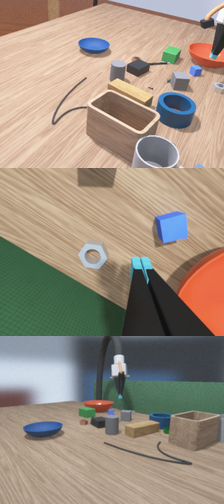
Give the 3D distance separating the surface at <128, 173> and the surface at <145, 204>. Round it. 4 cm
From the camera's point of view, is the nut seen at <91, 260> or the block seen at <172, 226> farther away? The nut
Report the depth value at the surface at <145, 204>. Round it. 19 cm
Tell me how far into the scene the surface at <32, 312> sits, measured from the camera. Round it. 40 cm
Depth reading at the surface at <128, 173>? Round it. 17 cm
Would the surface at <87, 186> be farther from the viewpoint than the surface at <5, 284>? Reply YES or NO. NO
